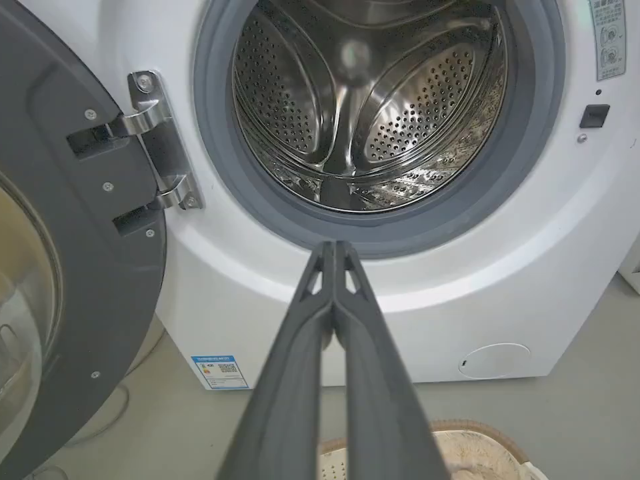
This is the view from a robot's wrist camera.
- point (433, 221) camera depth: 39 centimeters
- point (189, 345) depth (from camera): 51 centimeters
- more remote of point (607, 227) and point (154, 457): point (154, 457)
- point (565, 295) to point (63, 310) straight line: 56 centimeters
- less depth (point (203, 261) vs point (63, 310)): point (63, 310)
